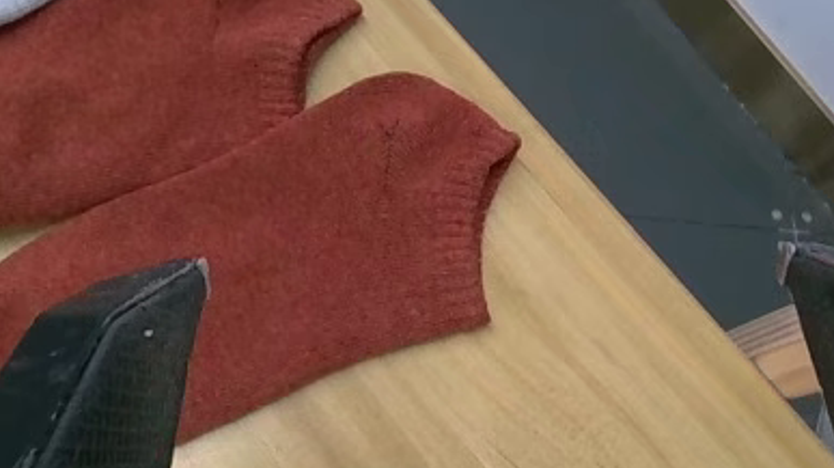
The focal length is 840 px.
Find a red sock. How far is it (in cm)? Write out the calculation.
Position in the image: (337, 227)
Endpoints: (196, 172), (283, 395)
Apparent size = √((283 − 196)² + (395 − 172)²) = 239 px
Physical size ≈ 7.6 cm
Depth = focal length × physical size / apparent size = 840 × 7.6 / 239 = 26.7 cm
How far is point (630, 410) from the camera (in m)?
0.275
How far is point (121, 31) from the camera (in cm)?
28.4
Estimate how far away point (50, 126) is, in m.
0.265
